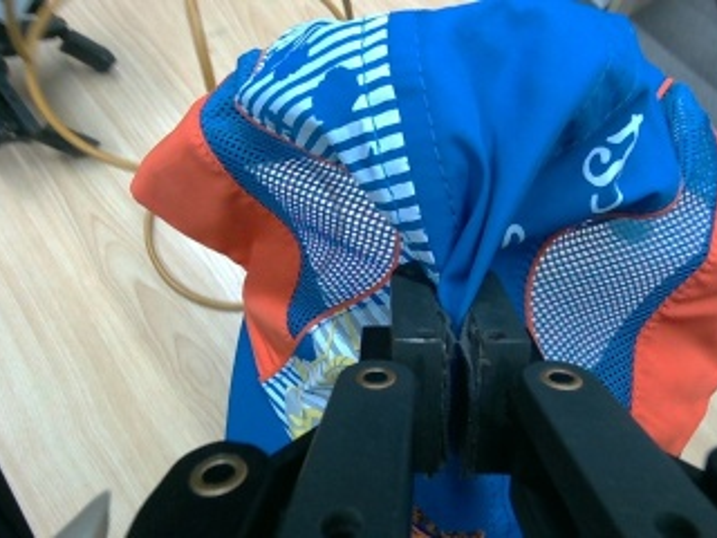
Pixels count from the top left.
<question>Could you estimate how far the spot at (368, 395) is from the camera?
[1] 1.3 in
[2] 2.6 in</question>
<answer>2</answer>
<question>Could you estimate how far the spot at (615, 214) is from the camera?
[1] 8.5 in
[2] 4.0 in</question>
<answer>2</answer>
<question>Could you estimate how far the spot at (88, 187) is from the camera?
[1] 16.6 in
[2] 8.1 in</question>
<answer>1</answer>
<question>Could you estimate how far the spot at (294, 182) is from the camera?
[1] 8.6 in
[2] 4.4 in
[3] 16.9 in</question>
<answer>2</answer>
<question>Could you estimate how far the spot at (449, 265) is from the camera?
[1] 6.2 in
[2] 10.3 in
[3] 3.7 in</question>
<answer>3</answer>
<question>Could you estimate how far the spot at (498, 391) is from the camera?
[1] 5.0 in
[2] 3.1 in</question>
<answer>2</answer>
